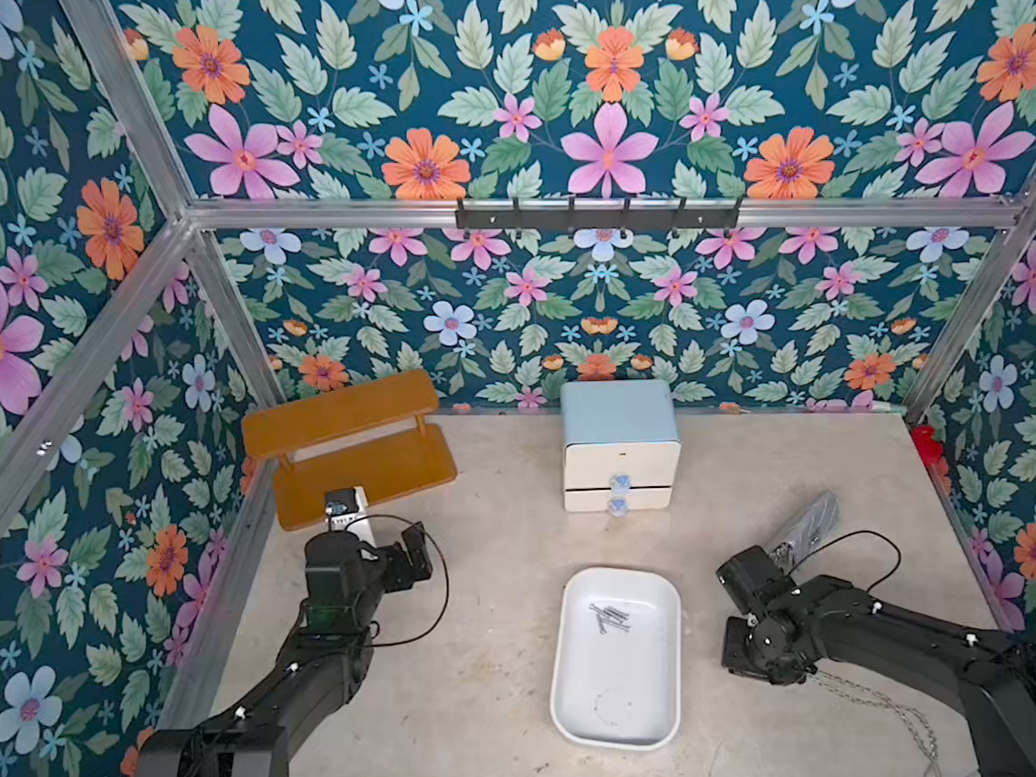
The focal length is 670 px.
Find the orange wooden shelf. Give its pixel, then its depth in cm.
(422, 458), 116.1 cm
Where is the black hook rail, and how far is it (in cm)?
(516, 217), 93.3 cm
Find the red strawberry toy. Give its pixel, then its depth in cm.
(930, 449), 118.2 cm
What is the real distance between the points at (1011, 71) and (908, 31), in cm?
15.2
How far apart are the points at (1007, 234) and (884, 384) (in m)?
0.317
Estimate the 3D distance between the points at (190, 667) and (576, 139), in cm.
92.1
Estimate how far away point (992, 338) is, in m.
1.049
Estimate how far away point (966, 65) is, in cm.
81.7
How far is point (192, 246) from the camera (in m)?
0.953
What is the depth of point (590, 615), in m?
0.968
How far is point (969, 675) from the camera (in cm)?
47.8
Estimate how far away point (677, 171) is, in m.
0.919
